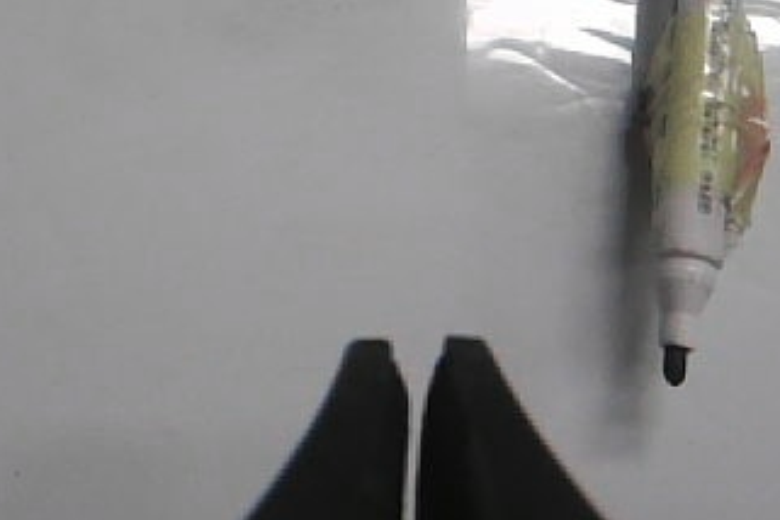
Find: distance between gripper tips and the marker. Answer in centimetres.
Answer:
Distance is 16.0 cm.
